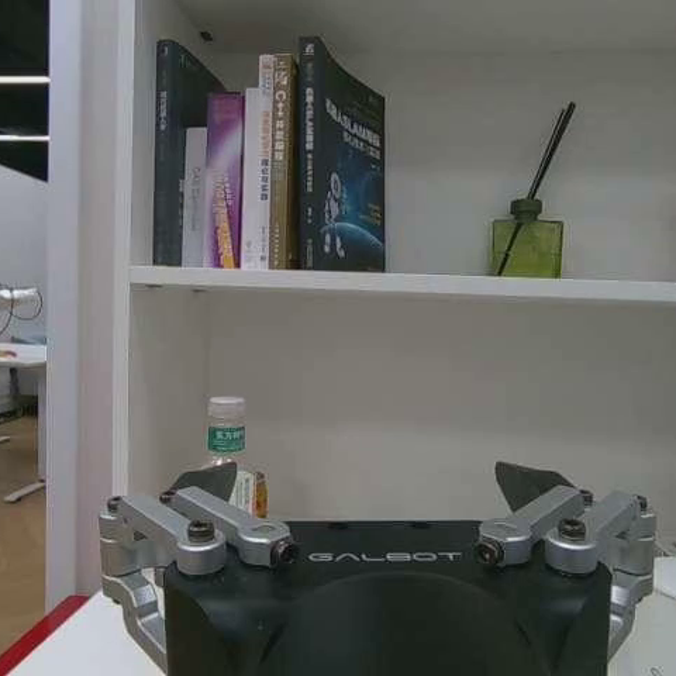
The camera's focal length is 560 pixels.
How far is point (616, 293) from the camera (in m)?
0.532
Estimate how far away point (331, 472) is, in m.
0.815
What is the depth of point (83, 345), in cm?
86.2
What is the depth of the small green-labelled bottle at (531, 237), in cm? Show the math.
Real size ≈ 9.0 cm
Endpoints: (492, 236), (563, 239)
Size in pixels = √((563 - 492)² + (239 - 236)²) = 71 px
Distance from the camera = focal length · real size / size in pixels = 560 · 9.0 / 71 = 71.0 cm
